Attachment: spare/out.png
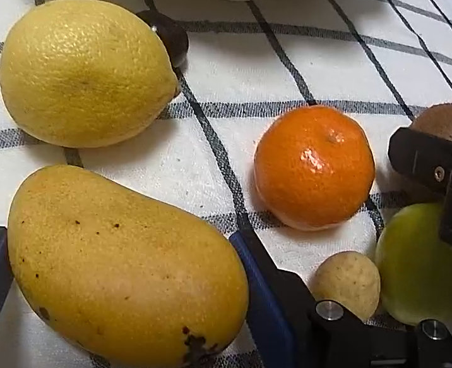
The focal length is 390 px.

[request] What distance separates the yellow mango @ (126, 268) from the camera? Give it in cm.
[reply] 9.0 cm
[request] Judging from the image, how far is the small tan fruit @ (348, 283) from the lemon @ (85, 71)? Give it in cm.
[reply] 10.9 cm
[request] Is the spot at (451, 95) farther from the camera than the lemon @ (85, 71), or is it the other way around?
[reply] the spot at (451, 95)
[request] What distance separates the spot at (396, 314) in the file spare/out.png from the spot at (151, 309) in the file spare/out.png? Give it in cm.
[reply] 9.6 cm
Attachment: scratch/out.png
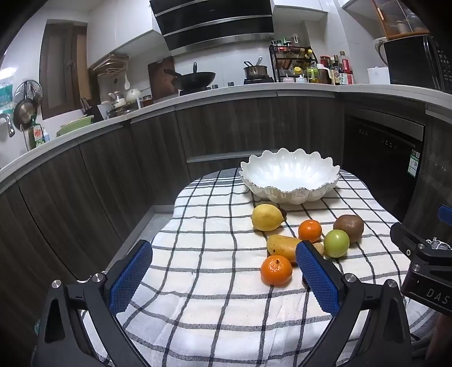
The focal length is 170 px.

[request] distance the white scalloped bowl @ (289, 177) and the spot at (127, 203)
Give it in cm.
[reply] 99.1 cm
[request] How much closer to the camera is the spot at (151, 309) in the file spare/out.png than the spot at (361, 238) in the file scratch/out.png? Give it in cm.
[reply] 17.2 cm
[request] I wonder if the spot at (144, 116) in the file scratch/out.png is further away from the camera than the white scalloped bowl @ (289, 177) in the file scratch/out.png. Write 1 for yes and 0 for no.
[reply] 1
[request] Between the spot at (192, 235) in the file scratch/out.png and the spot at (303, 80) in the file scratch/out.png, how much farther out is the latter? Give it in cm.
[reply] 56.0 cm
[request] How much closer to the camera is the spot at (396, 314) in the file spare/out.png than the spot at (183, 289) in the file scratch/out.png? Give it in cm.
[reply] 11.3 cm
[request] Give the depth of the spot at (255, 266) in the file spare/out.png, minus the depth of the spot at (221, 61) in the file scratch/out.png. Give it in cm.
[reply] -107.8 cm
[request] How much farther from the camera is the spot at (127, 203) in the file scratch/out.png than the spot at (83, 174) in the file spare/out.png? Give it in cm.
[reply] 91.6 cm
